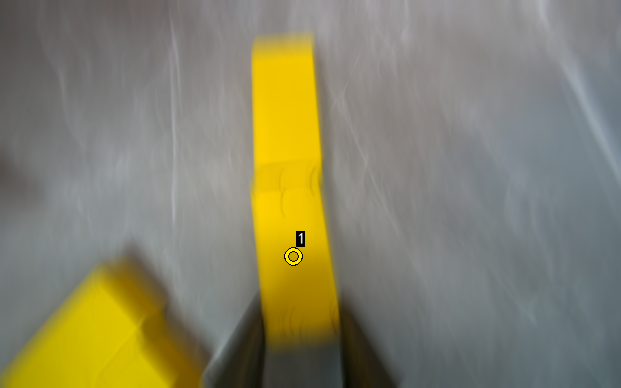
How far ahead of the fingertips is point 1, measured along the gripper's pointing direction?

The remaining forward travel before the fingers are even with point 1 is 0.7 cm.

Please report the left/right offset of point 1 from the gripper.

The side offset from the fingertips to point 1 works out to 0.5 cm left.

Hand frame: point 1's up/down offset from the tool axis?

In the gripper's frame, point 1 sits relative to its pointing line, up or down, at 2.4 cm up.

